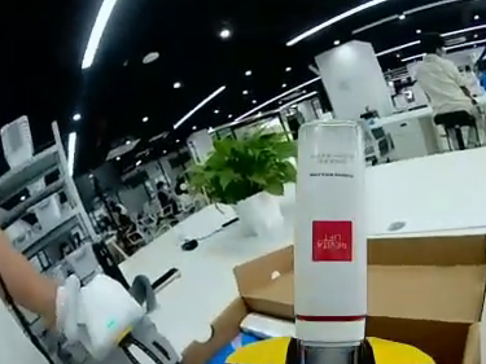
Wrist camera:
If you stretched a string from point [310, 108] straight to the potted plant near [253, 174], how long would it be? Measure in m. 5.12 meters
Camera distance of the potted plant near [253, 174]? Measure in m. 0.79 meters
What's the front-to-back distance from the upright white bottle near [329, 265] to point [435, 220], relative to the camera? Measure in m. 0.35 meters
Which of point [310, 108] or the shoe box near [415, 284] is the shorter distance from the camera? the shoe box near [415, 284]
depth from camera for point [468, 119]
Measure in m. 1.86 meters
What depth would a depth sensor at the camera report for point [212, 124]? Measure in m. 5.82 meters
